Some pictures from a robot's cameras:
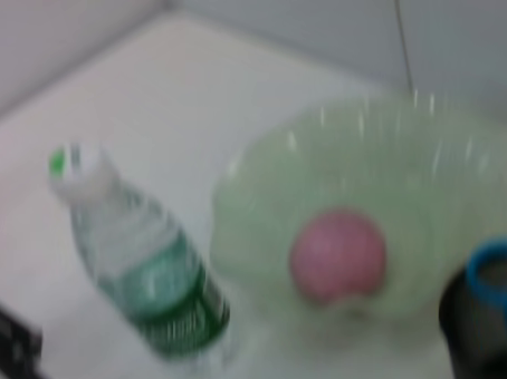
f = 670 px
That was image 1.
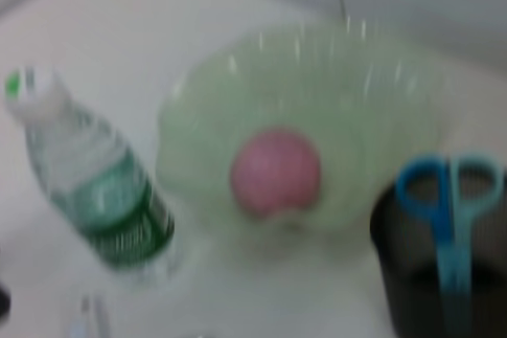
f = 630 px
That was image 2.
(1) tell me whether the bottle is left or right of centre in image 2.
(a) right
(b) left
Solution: (b)
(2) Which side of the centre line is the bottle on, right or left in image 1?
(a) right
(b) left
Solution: (b)
